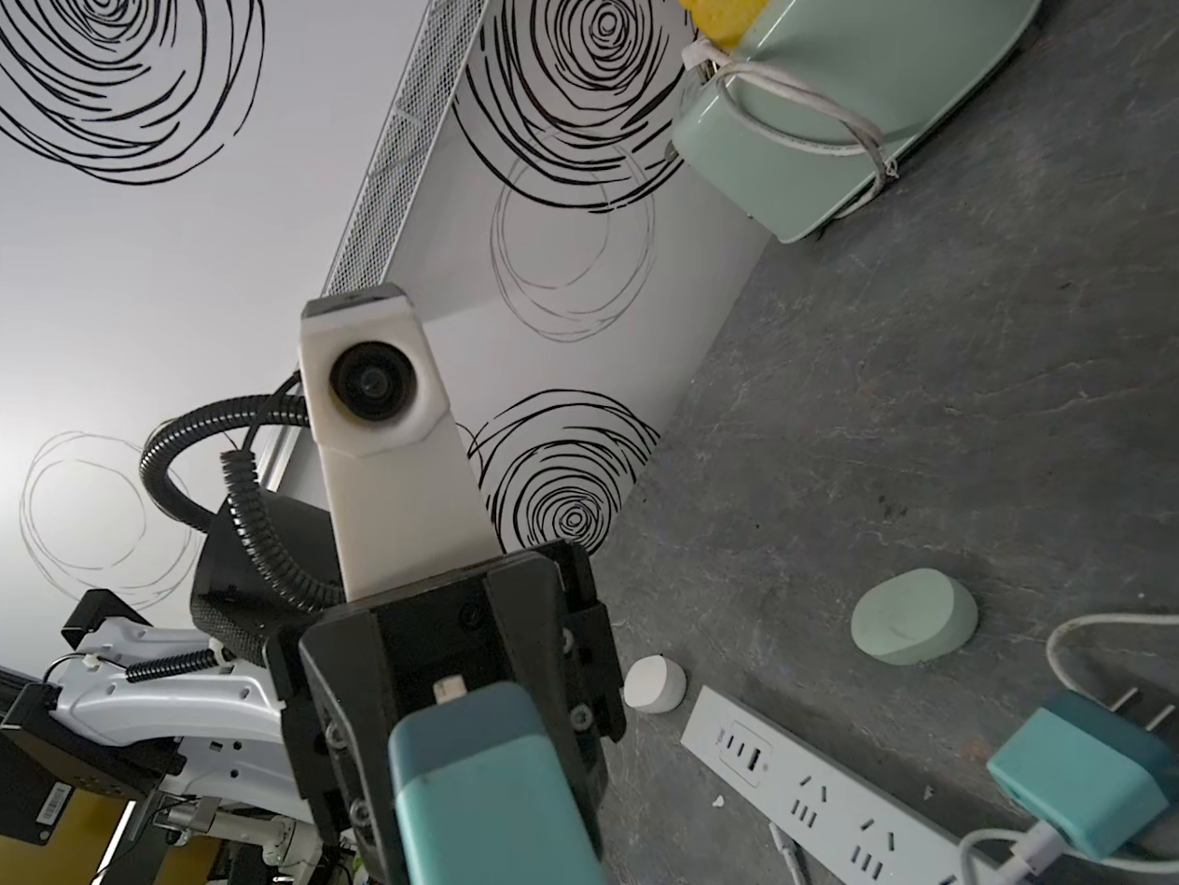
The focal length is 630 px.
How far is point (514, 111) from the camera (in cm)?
69.0
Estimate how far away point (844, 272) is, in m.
0.62
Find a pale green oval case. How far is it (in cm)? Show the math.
Location: (914, 618)
Edges: (896, 576), (930, 660)
Size in the image = √((930 − 896)² + (660 − 576)²) = 91 px
Physical size ≈ 5.3 cm
Depth = focal length × physical size ÷ size in the image = 630 × 5.3 ÷ 91 = 36.7 cm
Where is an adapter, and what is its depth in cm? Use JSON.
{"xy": [496, 849], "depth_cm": 8.7}
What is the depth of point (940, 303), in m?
0.49
